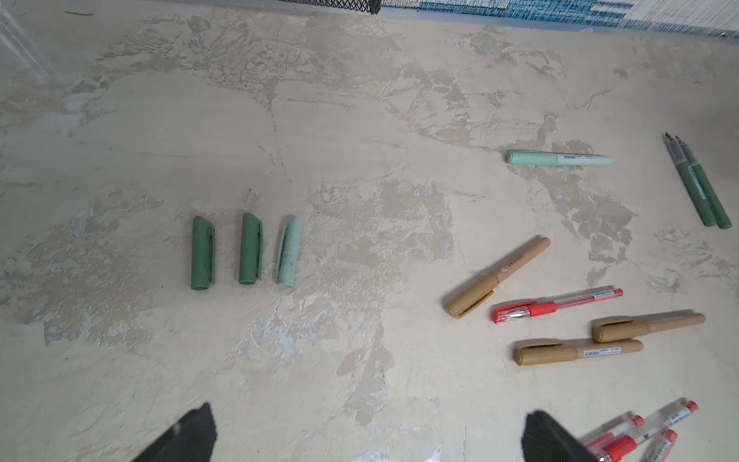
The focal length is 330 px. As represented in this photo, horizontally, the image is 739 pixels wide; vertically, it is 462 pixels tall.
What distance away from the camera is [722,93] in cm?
50.9

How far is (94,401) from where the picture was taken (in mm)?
234

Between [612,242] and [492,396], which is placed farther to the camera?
[612,242]

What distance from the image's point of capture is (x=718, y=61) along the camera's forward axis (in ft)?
1.763

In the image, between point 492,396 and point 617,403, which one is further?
point 617,403

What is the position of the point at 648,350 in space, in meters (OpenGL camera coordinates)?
(0.279, -0.112, -0.334)

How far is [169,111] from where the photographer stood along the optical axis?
0.324 metres

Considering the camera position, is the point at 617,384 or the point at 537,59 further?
the point at 537,59

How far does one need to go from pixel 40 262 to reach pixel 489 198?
15.83 inches

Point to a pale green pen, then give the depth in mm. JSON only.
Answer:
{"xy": [559, 158], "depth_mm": 384}

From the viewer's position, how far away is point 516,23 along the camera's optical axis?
0.486 m

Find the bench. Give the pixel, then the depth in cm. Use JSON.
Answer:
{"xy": [115, 105], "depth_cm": 31.6}

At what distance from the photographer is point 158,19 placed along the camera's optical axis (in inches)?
14.18

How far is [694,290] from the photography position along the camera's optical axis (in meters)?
0.370

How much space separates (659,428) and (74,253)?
52.5 centimetres

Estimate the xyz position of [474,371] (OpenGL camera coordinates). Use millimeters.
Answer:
(92, -116, -293)

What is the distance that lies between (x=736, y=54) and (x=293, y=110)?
72.0 centimetres

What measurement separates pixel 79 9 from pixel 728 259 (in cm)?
76.3

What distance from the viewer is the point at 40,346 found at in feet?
0.785
